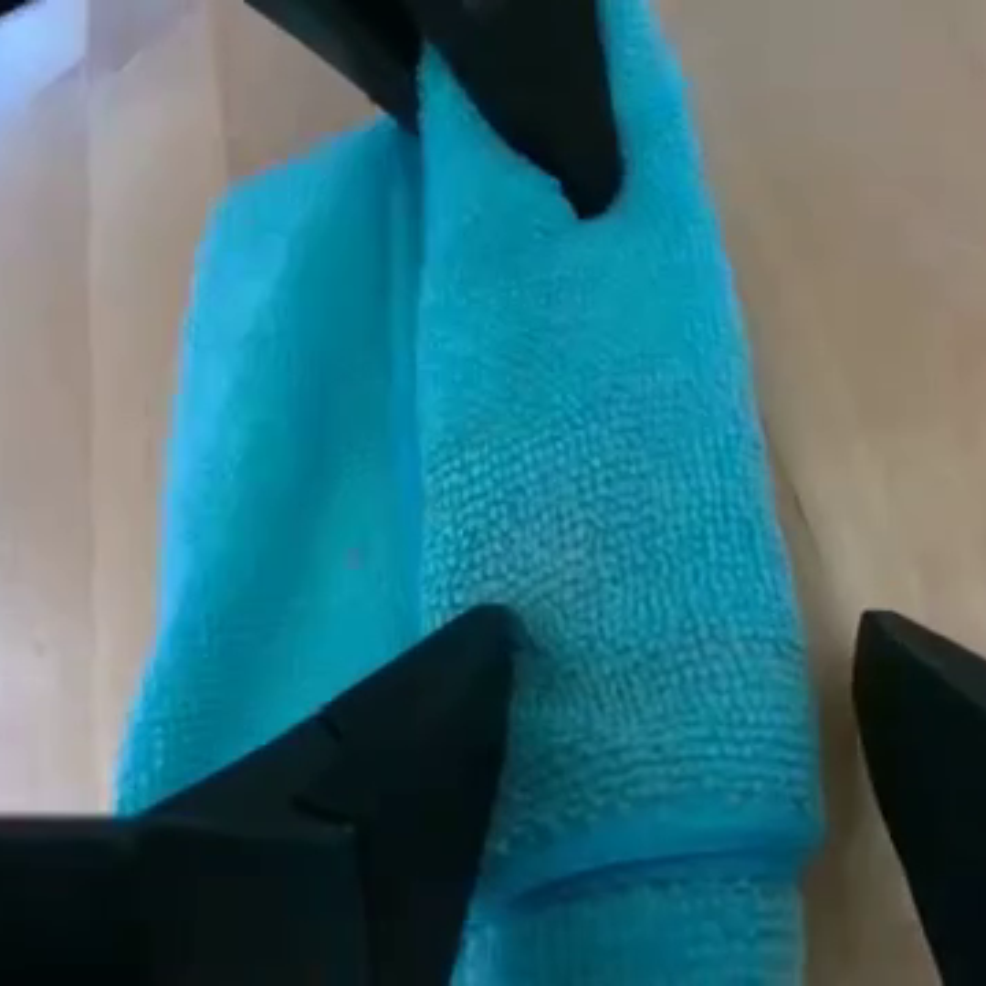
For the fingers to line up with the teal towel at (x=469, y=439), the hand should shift 1 inch left.
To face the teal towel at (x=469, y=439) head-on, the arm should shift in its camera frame up.
